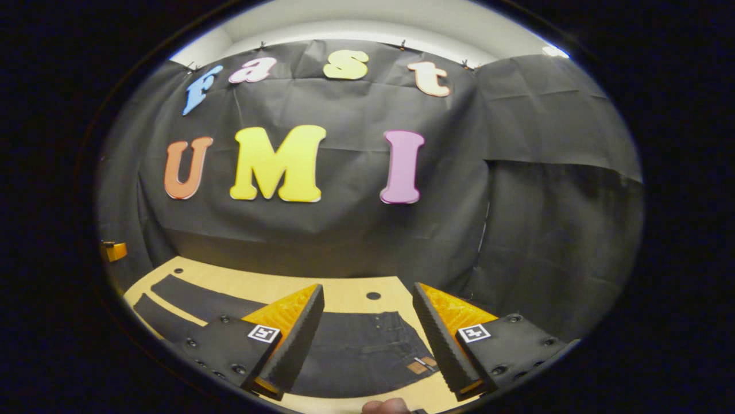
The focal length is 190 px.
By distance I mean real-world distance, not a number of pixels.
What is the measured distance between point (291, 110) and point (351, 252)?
2.308ft

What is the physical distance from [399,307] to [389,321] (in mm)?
106

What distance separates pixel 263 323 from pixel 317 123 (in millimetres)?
730

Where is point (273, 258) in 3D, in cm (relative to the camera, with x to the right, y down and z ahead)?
(-37.5, 21.0, 64.0)

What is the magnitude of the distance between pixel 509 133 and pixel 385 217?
0.766m

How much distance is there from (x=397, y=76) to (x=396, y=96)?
183 millimetres

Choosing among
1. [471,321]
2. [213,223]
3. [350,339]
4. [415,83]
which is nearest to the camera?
[471,321]

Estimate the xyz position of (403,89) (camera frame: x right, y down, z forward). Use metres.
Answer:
(0.169, -0.652, 0.673)

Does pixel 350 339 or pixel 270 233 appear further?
pixel 270 233

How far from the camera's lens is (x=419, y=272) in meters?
0.752

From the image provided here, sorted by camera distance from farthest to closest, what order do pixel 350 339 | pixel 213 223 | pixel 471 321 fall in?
pixel 213 223, pixel 350 339, pixel 471 321

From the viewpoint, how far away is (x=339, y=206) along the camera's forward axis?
656mm

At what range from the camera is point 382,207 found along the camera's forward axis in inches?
27.13

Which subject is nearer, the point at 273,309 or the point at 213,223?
the point at 273,309

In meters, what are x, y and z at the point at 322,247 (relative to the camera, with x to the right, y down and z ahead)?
(-0.173, 0.154, 0.672)

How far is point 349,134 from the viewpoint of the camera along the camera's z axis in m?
0.646

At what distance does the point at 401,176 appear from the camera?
26.88 inches

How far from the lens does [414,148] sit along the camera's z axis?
2.242 ft

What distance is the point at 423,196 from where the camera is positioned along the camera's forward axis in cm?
71.9

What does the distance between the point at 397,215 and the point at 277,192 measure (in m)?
0.468

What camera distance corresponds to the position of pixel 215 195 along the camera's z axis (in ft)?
1.742

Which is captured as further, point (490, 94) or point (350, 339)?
point (490, 94)

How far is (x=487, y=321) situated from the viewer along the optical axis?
0.220 ft
